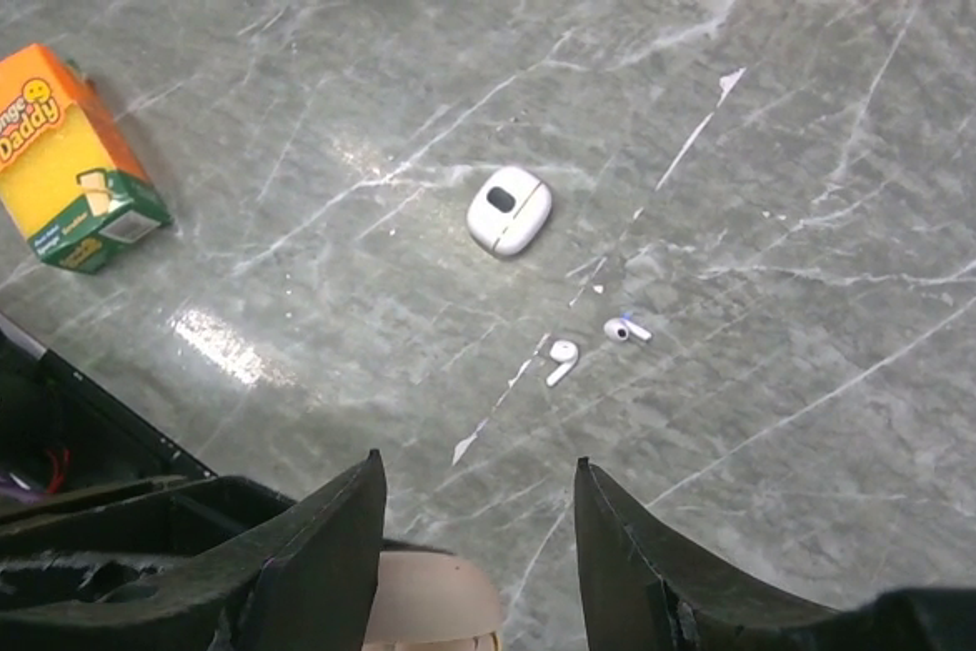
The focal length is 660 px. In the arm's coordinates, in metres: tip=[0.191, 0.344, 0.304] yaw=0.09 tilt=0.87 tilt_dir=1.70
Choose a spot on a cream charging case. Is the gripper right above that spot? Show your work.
Cream charging case: at (510, 208)
Where the gripper would land: (518, 422)
Offset right in the picture ≈ -0.004 m
Offset up in the picture ≈ 0.137 m
Picture right, in the arm's axes = (cos(yaw), sin(yaw)) = (cos(0.09), sin(0.09)) = (0.996, 0.090)
Picture up, in the arm's axes = (-sin(yaw), cos(yaw)) = (-0.090, 0.996)
Move = offset right × picture right + offset up × picture up = -0.004 × (0.996, 0.090) + 0.137 × (-0.090, 0.996) = (-0.016, 0.136) m
Goal = tip + move = (0.191, 0.344) + (-0.016, 0.136) = (0.175, 0.480) m
Length of the move = √((-0.016)² + 0.136²) = 0.137 m
Lined up (within 0.02 m)? 0.137 ≥ 0.02, so no
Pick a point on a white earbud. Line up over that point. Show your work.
White earbud: at (565, 350)
Where the gripper would land: (518, 422)
Offset right in the picture ≈ 0.030 m
Offset up in the picture ≈ 0.048 m
Picture right, in the arm's axes = (cos(yaw), sin(yaw)) = (cos(0.09), sin(0.09)) = (0.996, 0.090)
Picture up, in the arm's axes = (-sin(yaw), cos(yaw)) = (-0.090, 0.996)
Move = offset right × picture right + offset up × picture up = 0.030 × (0.996, 0.090) + 0.048 × (-0.090, 0.996) = (0.026, 0.051) m
Goal = tip + move = (0.191, 0.344) + (0.026, 0.051) = (0.217, 0.395) m
Length of the move = √(0.026² + 0.051²) = 0.057 m
Already lined up (within 0.02 m)? 0.057 ≥ 0.02, so no
